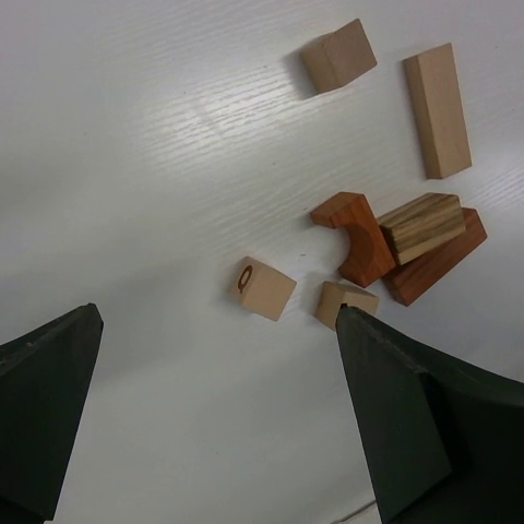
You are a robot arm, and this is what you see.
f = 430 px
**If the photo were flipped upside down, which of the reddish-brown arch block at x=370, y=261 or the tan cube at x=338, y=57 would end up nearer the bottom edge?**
the tan cube

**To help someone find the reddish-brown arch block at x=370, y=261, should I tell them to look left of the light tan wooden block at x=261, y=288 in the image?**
no

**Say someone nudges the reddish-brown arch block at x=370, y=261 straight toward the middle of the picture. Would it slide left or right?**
left

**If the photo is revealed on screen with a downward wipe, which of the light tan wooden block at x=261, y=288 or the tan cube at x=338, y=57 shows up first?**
the tan cube

